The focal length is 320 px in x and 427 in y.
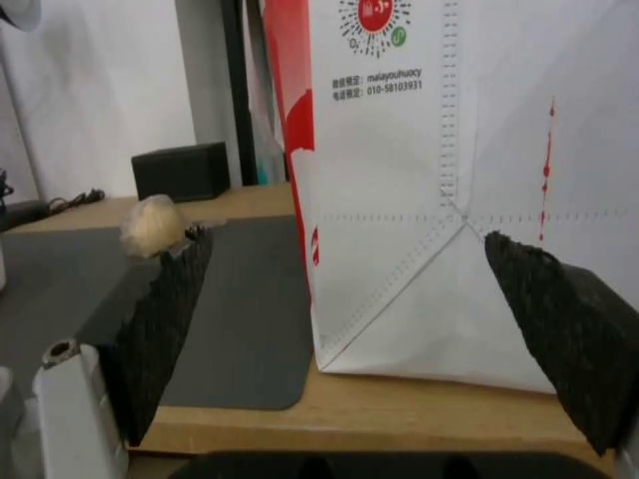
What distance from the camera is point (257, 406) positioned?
9.40 inches

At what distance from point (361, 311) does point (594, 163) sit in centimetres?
14.8

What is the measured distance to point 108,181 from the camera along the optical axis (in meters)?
0.958

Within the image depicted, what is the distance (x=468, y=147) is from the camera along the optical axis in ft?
0.616

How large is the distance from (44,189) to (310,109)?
1.154 metres

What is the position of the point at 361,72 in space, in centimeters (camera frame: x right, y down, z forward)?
(2.6, -7.7, 20.0)

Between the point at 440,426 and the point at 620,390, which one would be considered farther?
the point at 440,426

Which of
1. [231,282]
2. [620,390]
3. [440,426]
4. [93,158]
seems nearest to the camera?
[620,390]

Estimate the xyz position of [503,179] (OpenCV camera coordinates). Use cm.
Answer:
(10.6, -2.6, 18.6)

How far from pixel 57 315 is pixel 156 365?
427 mm

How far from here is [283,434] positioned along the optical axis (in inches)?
8.82

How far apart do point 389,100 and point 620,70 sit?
0.115 m

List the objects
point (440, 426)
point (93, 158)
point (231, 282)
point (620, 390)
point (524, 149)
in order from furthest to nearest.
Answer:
1. point (93, 158)
2. point (231, 282)
3. point (440, 426)
4. point (524, 149)
5. point (620, 390)

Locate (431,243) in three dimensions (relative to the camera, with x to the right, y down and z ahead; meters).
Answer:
(0.071, 0.002, 0.204)

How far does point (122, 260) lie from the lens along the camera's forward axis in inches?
20.72

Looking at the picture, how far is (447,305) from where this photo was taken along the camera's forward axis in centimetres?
20.9

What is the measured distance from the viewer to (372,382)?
243 mm

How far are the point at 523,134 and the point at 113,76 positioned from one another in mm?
1007

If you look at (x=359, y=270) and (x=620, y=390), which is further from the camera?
(x=359, y=270)

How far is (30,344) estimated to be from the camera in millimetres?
354

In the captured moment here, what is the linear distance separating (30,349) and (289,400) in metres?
0.307

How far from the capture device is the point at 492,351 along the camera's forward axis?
208 mm

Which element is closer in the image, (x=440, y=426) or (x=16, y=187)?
(x=440, y=426)
